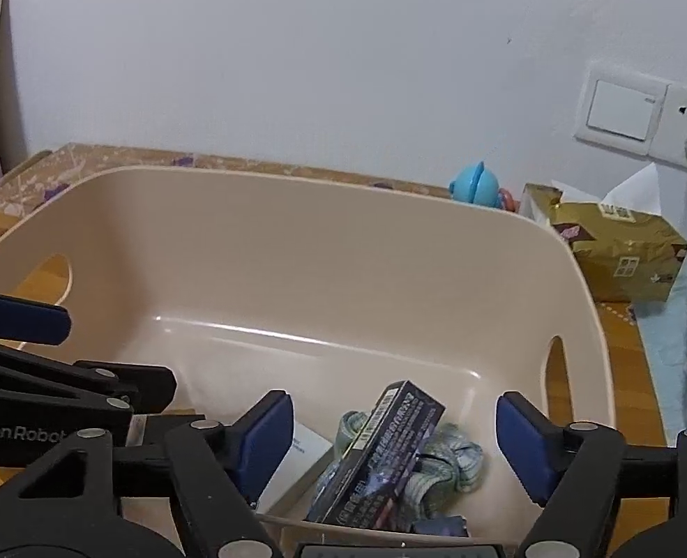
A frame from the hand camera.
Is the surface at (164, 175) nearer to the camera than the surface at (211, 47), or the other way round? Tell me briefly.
That would be the surface at (164, 175).
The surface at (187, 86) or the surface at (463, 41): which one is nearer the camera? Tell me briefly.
Going with the surface at (463, 41).
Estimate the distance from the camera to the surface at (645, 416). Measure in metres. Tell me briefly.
Depth: 0.306 m.
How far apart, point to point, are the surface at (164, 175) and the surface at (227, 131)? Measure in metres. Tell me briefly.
Roughly 0.320 m.
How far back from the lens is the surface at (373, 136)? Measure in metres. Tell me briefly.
That's 0.566 m.
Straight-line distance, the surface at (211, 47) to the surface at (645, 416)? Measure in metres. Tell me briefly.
It's about 0.570 m.
